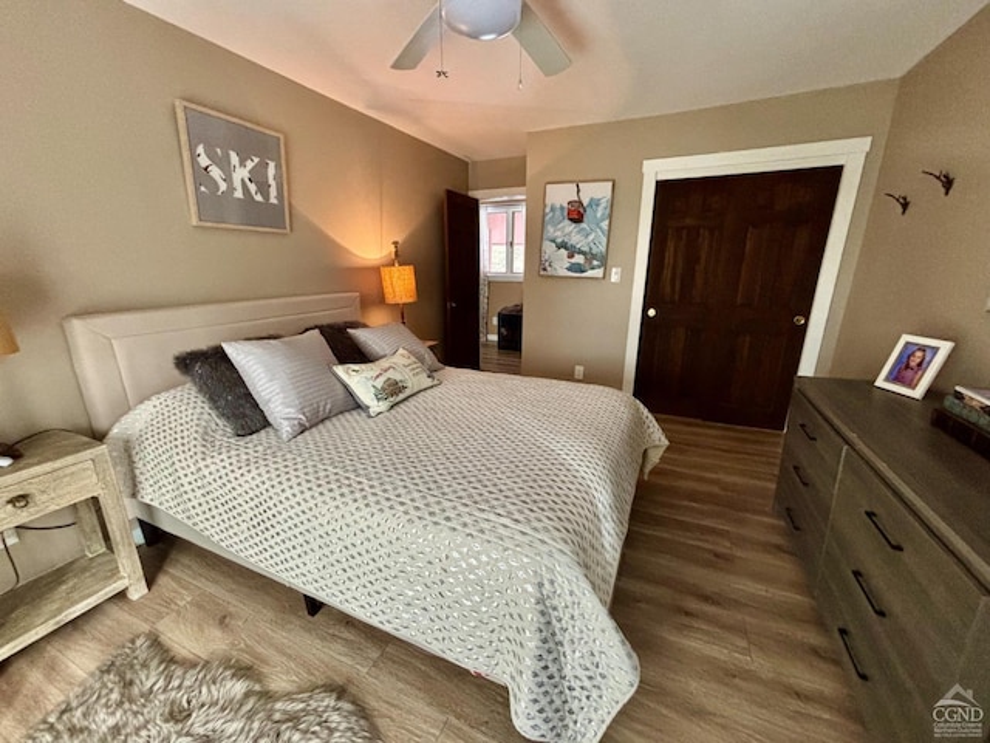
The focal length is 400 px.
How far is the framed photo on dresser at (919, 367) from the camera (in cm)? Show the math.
Opposite edges: (874, 385), (955, 343)
Real size ≈ 38.0 cm
Size in the image = √((955 - 874)² + (385 - 343)²) = 91 px
Depth = focal length × real size / size in the image = 400 × 38.0 / 91 = 167.0 cm
